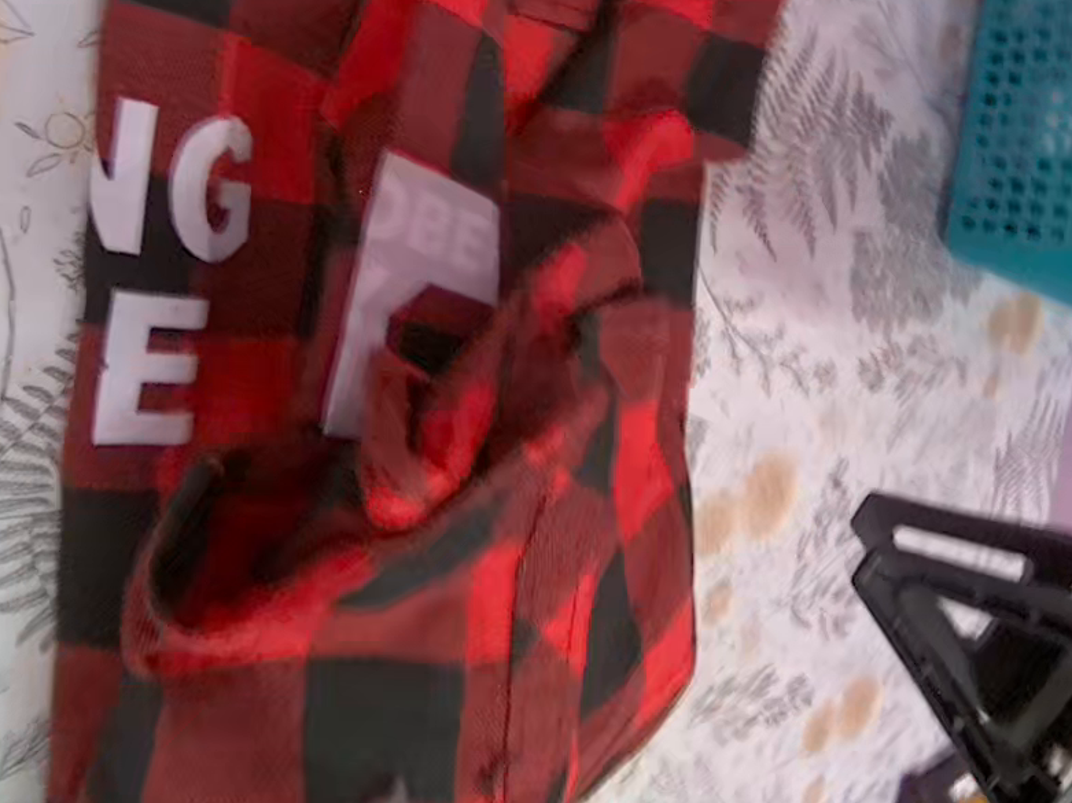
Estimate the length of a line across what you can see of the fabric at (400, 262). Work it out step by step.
True size ≈ 17.8 cm
Endpoints: (141, 242), (693, 285)
Size in the image = √((693 − 141)² + (285 − 242)²) = 554 px
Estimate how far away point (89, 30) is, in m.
0.218
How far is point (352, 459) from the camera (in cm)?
23.0
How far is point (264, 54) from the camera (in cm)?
23.6
